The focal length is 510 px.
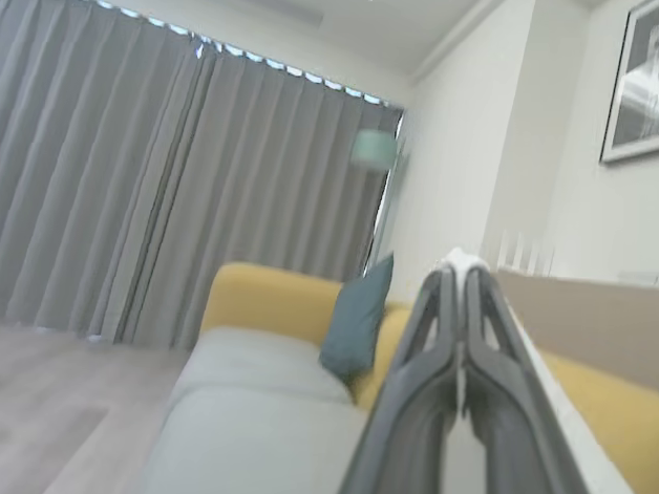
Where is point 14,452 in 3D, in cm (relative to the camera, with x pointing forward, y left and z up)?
(176.0, 92.4, -61.5)

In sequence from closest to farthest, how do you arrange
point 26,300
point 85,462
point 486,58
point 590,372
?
1. point 590,372
2. point 85,462
3. point 486,58
4. point 26,300

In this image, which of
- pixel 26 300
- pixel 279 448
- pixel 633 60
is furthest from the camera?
pixel 26 300

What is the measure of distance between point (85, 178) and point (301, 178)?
1327 millimetres

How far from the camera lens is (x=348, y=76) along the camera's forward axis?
3.872 m

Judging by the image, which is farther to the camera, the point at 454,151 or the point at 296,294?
the point at 296,294

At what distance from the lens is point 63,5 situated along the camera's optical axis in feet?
11.997

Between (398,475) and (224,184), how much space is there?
12.437ft

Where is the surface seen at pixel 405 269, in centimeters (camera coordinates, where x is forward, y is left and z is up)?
(289.6, -42.9, -12.5)

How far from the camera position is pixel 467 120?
249.8cm

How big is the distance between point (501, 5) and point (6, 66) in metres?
3.022

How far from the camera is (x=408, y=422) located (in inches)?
2.74

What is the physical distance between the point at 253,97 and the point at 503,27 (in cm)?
199.8

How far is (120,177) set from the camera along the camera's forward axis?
12.027ft

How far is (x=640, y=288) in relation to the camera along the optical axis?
106.5 cm

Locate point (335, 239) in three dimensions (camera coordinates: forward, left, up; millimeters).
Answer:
(3857, -54, 55)

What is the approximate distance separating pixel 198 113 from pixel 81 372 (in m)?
1.824

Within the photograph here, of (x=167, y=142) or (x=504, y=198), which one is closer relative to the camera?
(x=504, y=198)

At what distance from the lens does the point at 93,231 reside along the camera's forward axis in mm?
3628

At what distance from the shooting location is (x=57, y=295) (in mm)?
3579

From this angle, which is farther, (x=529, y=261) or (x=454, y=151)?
(x=454, y=151)

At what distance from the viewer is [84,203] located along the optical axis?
3.630 m

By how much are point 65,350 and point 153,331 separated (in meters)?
0.609
